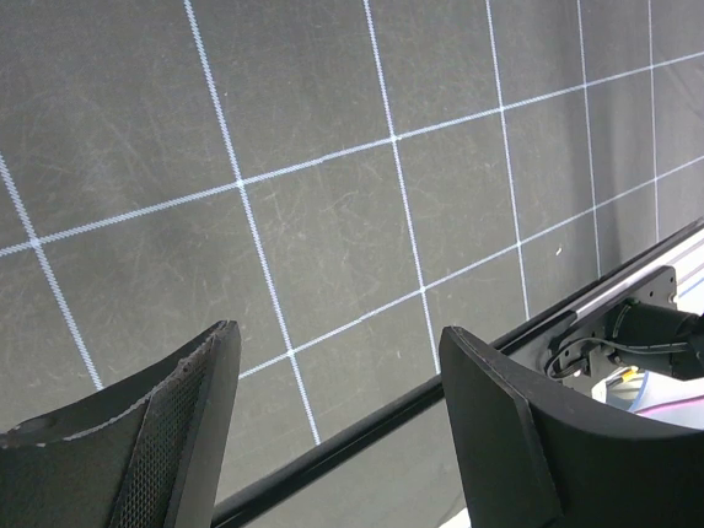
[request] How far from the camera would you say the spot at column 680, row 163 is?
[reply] 51.3 cm
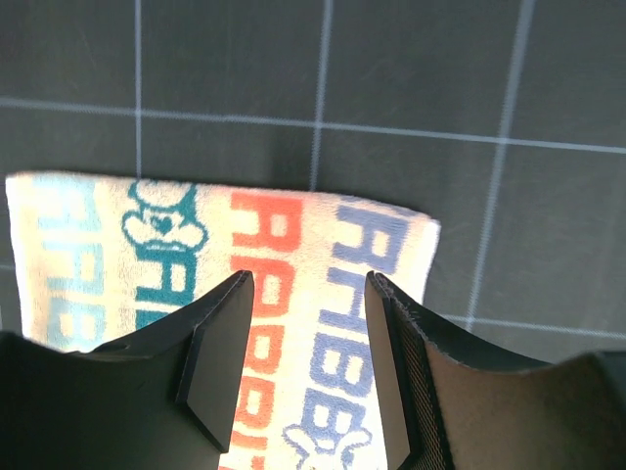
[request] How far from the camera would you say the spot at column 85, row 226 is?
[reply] 24.2 cm
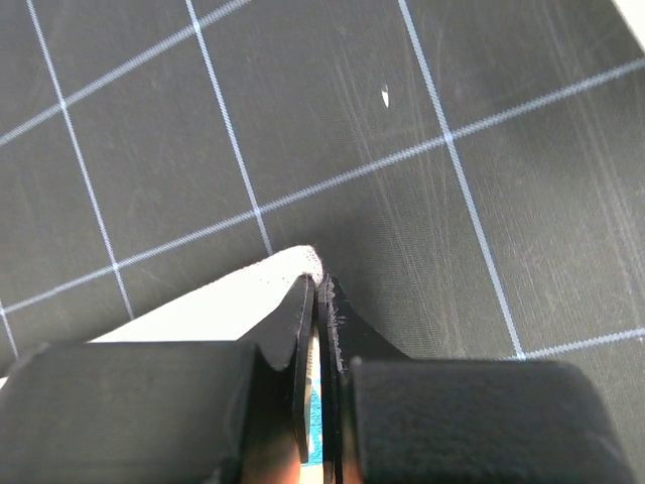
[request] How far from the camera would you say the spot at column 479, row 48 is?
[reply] 17.7 cm
